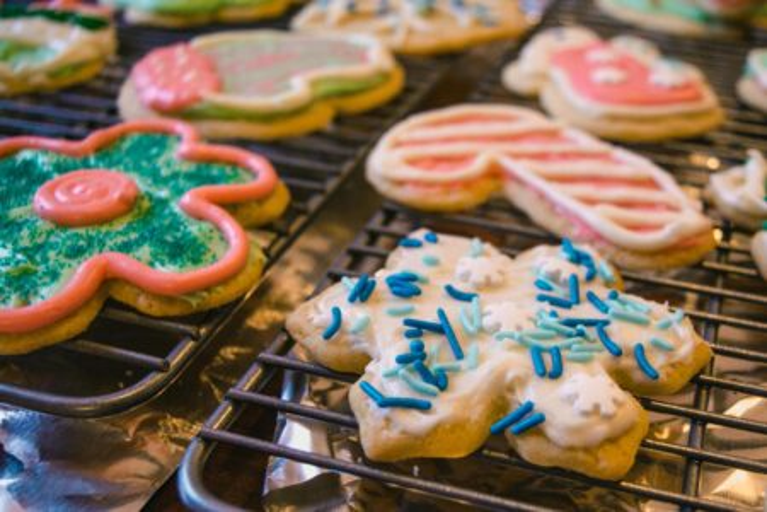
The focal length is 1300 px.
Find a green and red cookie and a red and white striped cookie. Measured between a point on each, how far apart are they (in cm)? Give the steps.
Green and red cookie: pixel (259, 82), depth ≈ 38.9 cm
Red and white striped cookie: pixel (544, 180), depth ≈ 34.9 cm
Offset across the image ≈ 8.6 cm
Depth offset = 38.9 - 34.9 = 4.0 cm
Straight-line distance = √(offset across the image² + depth offset²) = √(8.6² + 4.0²) = 9.5 cm
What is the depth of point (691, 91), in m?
0.39
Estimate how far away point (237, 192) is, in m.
0.33
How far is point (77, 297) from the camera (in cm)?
29.7
